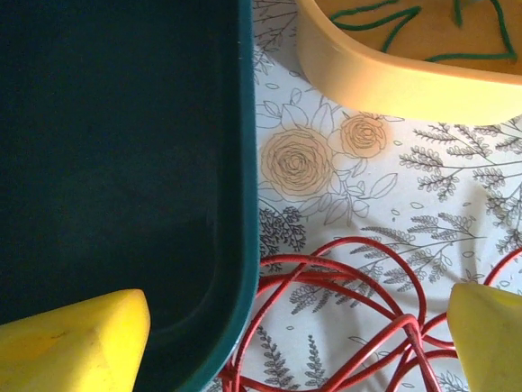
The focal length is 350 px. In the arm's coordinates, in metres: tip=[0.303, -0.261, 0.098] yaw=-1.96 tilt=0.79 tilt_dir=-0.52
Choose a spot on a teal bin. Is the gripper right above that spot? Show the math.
Teal bin: at (108, 140)
Spot straight below the gripper: (276, 301)
Gap right in the picture ~ -0.088 m
Gap up in the picture ~ 0.080 m
Picture right, in the arm's axes = (cos(yaw), sin(yaw)) = (cos(-1.96), sin(-1.96)) = (-0.379, -0.925)
Picture up, in the arm's axes = (-sin(yaw), cos(yaw)) = (0.925, -0.379)
Move = gap right * picture right + gap up * picture up = -0.088 * (-0.379, -0.925) + 0.080 * (0.925, -0.379) = (0.107, 0.051) m
Target = tip + move = (0.303, -0.261) + (0.107, 0.051) = (0.410, -0.210) m
Distance to move = sqrt(0.107**2 + 0.051**2) = 0.119 m
Lined up (within 0.02 m)? 0.119 >= 0.02, so no
